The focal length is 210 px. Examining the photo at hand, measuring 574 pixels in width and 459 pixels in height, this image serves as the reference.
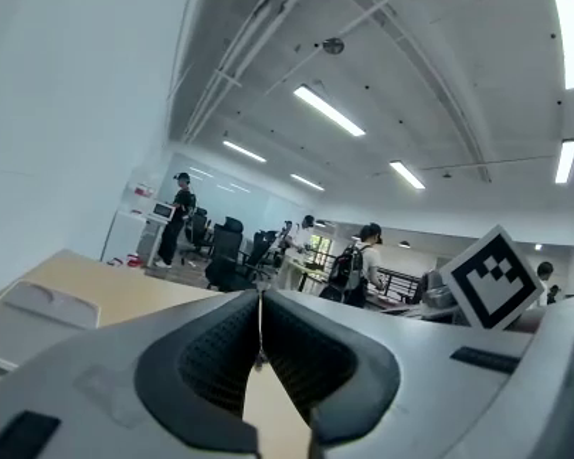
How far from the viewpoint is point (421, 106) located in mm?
2660

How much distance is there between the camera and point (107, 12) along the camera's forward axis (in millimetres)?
230

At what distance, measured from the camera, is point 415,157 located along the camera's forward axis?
13.475 feet

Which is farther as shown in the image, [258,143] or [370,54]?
[258,143]

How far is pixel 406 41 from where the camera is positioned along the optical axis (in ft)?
5.17

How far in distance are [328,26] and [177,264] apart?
163.12 inches

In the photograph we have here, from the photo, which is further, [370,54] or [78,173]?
[370,54]

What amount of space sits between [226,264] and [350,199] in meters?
4.09

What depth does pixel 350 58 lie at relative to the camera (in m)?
2.20

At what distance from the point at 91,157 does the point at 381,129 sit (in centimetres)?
422.5

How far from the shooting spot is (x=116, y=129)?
765mm

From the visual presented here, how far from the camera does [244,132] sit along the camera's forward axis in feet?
14.77

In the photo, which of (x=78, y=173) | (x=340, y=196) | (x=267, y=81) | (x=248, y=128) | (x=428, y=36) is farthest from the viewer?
(x=340, y=196)

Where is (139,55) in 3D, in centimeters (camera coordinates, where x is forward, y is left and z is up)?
(56.8, 60.3, 70.5)

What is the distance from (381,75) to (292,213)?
3639mm

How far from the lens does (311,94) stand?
213.5 centimetres

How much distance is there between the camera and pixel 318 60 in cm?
235.7

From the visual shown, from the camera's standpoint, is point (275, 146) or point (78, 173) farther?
point (275, 146)

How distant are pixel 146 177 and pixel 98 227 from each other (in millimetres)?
729

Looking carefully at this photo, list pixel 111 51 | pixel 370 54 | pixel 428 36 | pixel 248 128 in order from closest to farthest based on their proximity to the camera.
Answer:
pixel 111 51
pixel 428 36
pixel 370 54
pixel 248 128

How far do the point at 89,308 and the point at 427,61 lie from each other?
9.634 ft

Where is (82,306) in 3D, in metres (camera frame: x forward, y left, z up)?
(0.337, 0.423, -0.191)

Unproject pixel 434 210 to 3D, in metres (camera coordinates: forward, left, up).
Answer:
(4.539, -3.390, 0.318)
